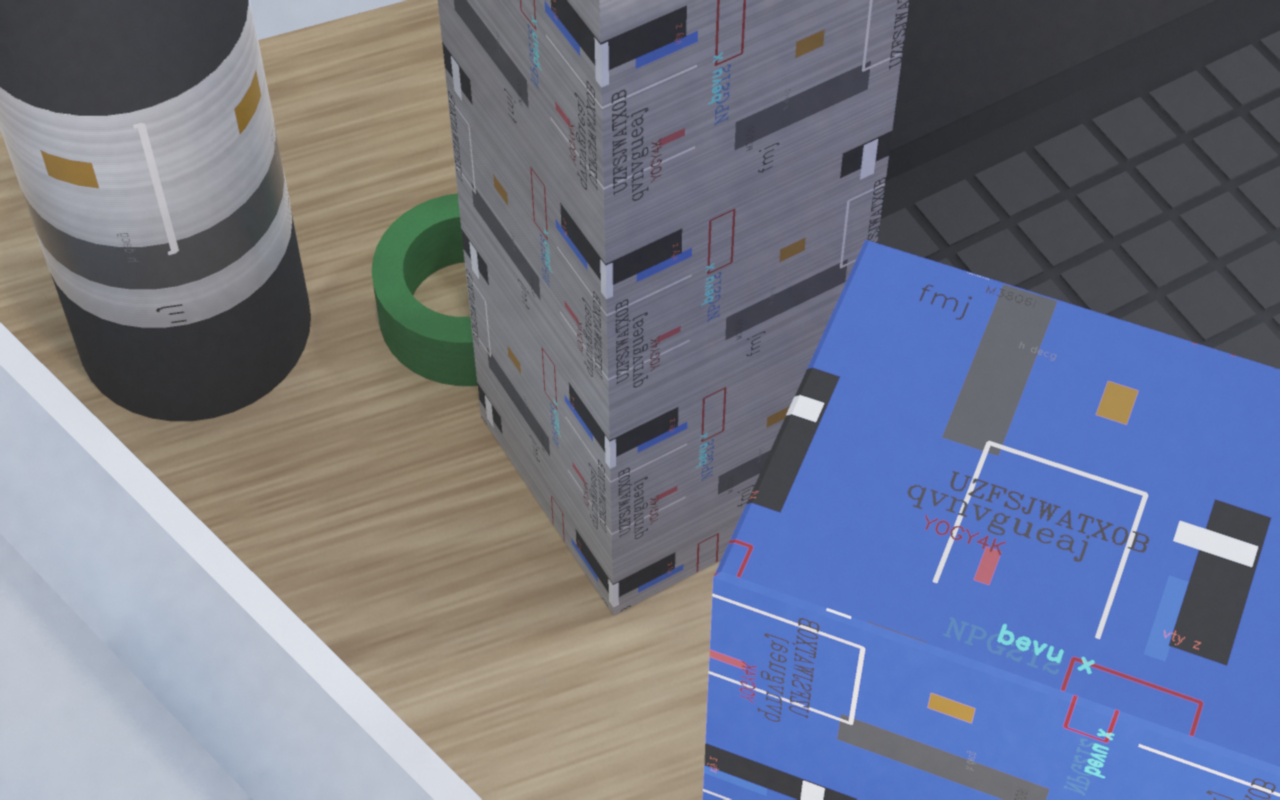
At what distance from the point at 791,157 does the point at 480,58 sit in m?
0.06

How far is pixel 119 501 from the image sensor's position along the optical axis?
1.445 ft

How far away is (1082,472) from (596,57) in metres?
0.12

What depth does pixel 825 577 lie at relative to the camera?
30.6 cm

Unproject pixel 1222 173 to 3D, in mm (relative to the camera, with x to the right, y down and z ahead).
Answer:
(153, -60, 613)

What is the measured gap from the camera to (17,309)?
60.4 centimetres

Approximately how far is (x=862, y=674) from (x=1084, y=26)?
0.35 metres

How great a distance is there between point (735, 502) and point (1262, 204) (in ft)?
0.56

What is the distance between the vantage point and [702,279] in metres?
0.46

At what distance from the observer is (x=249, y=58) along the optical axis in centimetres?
51.0

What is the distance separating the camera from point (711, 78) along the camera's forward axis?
0.41 m

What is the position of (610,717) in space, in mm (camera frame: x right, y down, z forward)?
(-7, 73, 537)

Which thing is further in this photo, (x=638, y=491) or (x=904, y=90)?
(x=904, y=90)

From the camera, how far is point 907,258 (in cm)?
33.6

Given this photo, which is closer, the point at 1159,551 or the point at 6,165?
the point at 1159,551

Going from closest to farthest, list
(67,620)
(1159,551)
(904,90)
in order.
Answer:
(1159,551), (67,620), (904,90)

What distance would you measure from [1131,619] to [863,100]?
0.550 feet

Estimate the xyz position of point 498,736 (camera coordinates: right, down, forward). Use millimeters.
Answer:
(-32, 77, 534)

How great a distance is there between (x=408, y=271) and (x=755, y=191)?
6.65 inches

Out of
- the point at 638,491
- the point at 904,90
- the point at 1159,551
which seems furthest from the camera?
the point at 904,90

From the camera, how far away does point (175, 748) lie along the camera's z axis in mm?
530

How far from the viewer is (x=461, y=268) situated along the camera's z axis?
611 mm
